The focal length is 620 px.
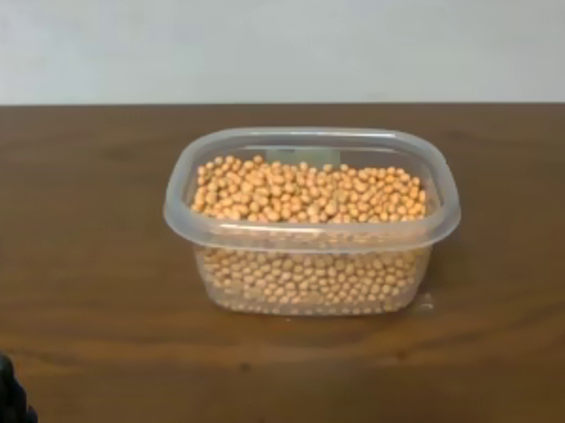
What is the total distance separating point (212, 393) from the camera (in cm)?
30.7

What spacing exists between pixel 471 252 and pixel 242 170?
0.160 metres

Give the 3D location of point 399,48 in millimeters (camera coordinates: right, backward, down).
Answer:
(112, -576, -156)

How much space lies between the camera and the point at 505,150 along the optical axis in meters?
0.522

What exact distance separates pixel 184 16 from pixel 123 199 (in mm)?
196

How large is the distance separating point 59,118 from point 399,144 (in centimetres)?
34.3

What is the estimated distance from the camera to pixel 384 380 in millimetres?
311

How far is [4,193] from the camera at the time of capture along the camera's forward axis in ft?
1.532

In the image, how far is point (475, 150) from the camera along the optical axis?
0.523 m

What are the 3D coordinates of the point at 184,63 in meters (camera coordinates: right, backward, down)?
(-0.091, -0.581, -0.140)

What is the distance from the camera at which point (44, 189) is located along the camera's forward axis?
47.2 centimetres

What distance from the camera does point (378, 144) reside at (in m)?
0.389

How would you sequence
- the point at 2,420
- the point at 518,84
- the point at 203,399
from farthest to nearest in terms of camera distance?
the point at 518,84 > the point at 203,399 > the point at 2,420

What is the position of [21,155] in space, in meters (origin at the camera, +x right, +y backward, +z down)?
(-0.214, -0.518, -0.046)

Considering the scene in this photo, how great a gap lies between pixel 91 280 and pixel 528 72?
453mm

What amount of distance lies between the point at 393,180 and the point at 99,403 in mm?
209

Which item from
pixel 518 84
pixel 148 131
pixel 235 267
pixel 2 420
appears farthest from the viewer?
pixel 518 84

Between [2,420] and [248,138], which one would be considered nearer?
[2,420]

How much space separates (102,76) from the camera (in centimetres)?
58.6

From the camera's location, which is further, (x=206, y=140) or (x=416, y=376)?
(x=206, y=140)

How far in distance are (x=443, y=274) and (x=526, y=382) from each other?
0.299 ft

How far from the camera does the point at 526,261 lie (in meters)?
0.391

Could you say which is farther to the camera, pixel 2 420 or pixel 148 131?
pixel 148 131
